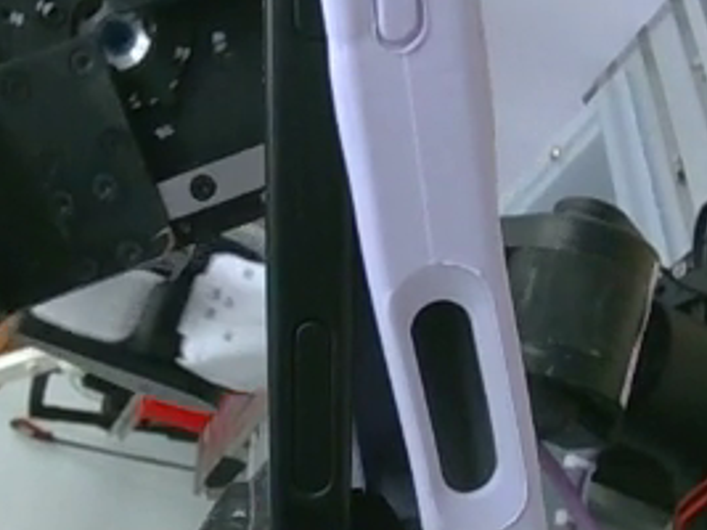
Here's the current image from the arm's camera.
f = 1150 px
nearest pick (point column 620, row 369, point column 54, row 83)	point column 54, row 83
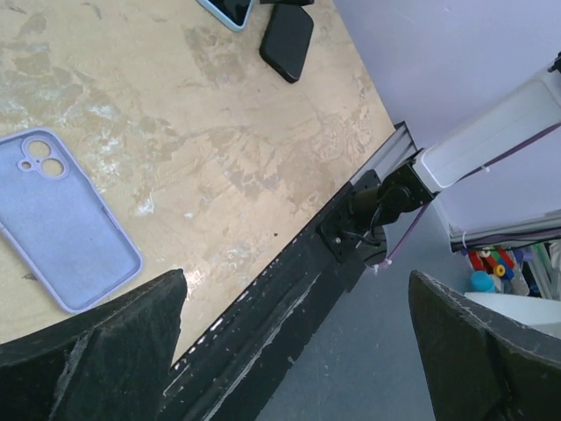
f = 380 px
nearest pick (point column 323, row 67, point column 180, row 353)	point column 180, row 353
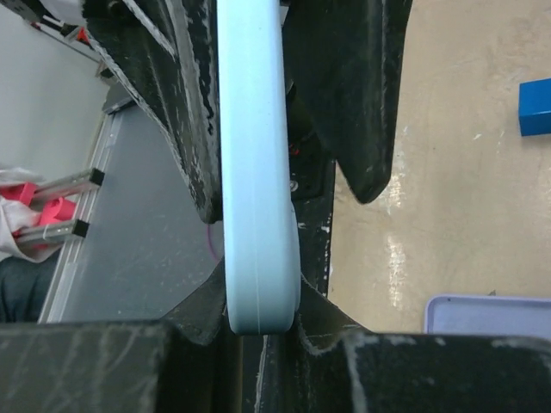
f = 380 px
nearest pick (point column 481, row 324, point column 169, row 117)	point column 169, row 117
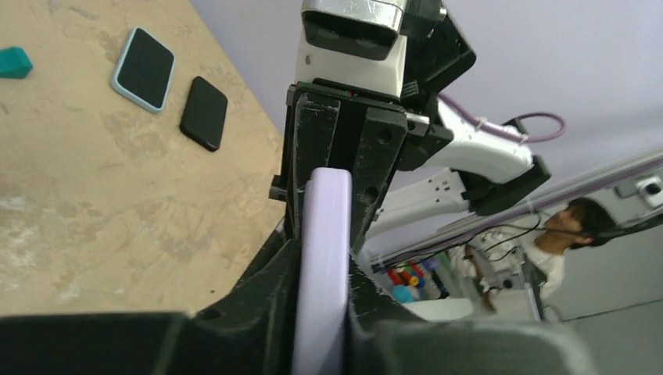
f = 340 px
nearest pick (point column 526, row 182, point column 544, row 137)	point column 526, row 182
